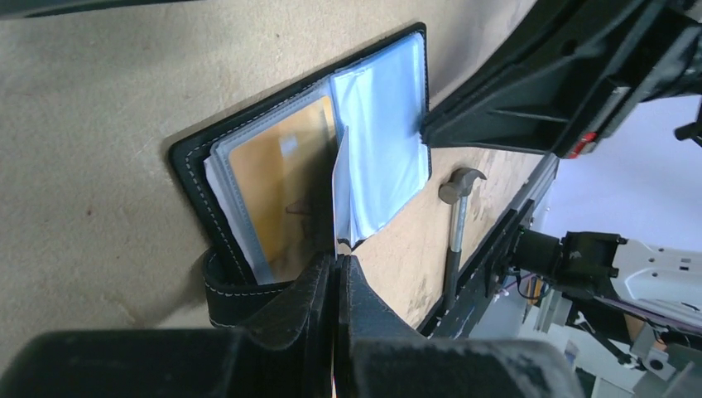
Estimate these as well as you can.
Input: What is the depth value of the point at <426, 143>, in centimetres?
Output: 20.9 cm
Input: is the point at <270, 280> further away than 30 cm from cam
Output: nope
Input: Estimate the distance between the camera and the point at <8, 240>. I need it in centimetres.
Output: 8.7 cm
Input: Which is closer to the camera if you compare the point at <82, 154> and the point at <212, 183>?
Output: the point at <82, 154>
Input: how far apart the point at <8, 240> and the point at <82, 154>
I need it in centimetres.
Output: 2.7 cm
